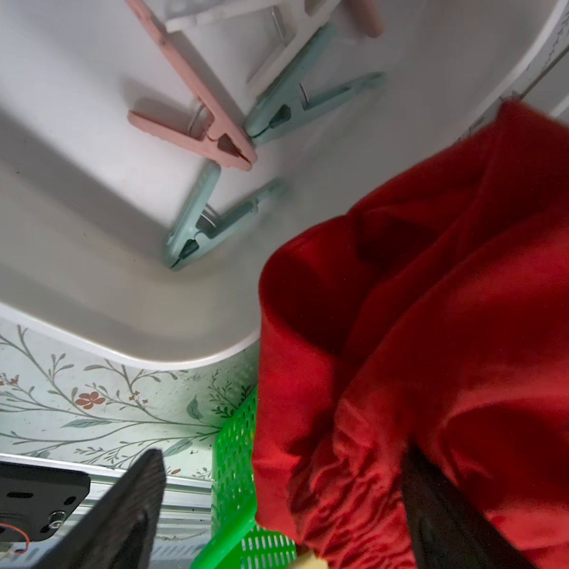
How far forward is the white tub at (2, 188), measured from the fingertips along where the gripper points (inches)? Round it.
3 inches
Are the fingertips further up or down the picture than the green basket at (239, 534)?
up
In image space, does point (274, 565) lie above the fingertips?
no
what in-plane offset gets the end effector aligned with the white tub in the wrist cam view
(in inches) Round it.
5 inches left; 2 inches up
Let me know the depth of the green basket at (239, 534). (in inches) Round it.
7 inches
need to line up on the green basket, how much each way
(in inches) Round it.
1 inch left; 4 inches down
